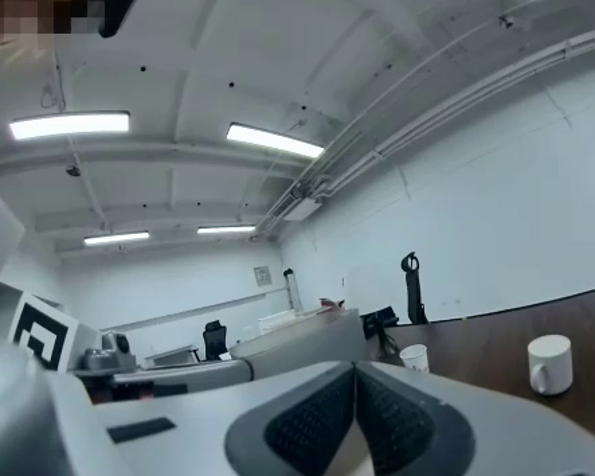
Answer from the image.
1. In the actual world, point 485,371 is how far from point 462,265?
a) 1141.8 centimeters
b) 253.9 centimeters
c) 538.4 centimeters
b
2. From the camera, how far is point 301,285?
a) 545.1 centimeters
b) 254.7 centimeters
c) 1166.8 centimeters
a
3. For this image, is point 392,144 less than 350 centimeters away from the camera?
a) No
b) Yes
b
